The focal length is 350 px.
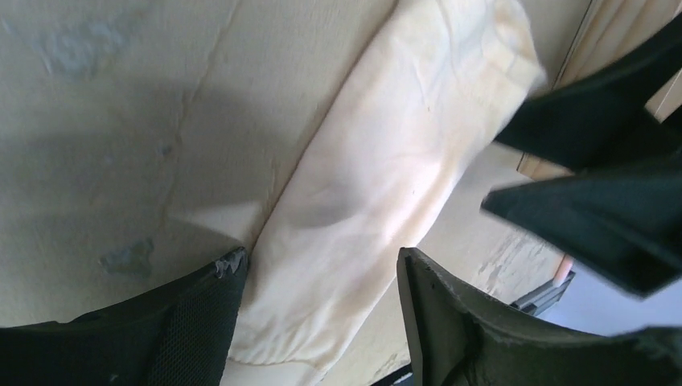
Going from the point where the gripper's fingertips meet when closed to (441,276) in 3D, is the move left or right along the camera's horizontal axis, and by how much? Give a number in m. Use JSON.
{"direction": "right", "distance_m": 0.038}

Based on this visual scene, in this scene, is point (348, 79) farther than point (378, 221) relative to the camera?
No

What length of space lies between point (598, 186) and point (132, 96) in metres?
0.171

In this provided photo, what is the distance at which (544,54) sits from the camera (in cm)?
23.4

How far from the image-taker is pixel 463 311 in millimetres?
82

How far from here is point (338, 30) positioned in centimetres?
13.0

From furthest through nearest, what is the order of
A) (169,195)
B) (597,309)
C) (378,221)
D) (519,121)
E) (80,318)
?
(597,309), (519,121), (378,221), (169,195), (80,318)

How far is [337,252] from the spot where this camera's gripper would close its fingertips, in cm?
2.0

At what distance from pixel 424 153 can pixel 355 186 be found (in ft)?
0.136

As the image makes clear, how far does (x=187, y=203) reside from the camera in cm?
12.4

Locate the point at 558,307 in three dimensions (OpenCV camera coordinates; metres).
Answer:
(0.463, 0.242, 0.746)

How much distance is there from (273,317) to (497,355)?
0.123 meters

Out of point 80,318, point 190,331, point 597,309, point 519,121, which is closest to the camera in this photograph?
point 80,318

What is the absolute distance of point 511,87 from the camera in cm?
18.0

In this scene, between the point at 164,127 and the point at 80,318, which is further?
the point at 164,127

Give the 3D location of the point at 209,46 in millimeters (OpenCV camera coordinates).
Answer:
(-42, -46, 105)

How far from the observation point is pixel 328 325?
0.624ft

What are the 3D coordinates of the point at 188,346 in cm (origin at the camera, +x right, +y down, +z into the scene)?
(-4.2, 4.0, 9.2)

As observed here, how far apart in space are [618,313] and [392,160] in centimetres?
74.9

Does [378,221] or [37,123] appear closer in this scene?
[37,123]

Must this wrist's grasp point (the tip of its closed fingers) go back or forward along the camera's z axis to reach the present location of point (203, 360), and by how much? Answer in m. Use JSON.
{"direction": "back", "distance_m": 0.046}

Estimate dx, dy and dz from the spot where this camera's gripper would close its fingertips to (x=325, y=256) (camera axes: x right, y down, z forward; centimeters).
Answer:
(-0.2, 0.4, 1.7)

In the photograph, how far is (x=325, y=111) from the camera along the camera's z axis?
0.469 feet

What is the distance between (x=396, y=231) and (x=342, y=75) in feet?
0.278

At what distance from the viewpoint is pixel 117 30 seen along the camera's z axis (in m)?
0.090

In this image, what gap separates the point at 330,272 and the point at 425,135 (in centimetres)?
8.2

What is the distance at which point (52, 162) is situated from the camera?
0.094m
